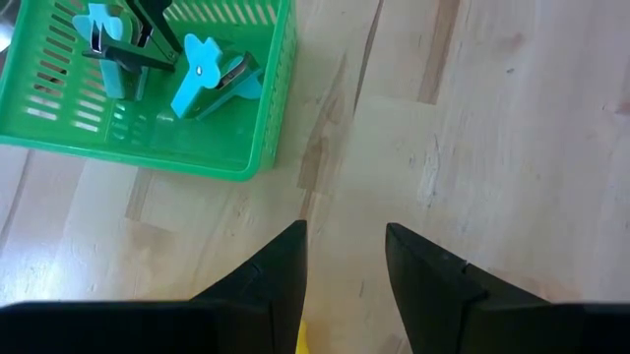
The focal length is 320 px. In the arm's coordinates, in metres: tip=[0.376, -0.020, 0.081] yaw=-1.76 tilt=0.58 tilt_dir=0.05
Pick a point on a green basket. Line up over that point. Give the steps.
Green basket: pixel (60, 117)
Where the gripper would land: (356, 240)
Offset right in the picture ≈ -0.174 m
Offset up in the picture ≈ 0.073 m
Picture right, in the arm's axes = (cos(yaw), sin(yaw)) = (cos(-1.76), sin(-1.76)) = (-0.188, -0.982)
Picture up, in the arm's axes = (-sin(yaw), cos(yaw)) = (0.982, -0.188)
Move = offset right × picture right + offset up × picture up = -0.174 × (-0.188, -0.982) + 0.073 × (0.982, -0.188) = (0.104, 0.157) m
New position = tip + move = (0.376, -0.020) + (0.104, 0.157) = (0.480, 0.137) m
Distance to move = √(0.104² + 0.157²) = 0.188 m
Lined up before the move (within 0.02 m)? 0.188 ≥ 0.02, so no
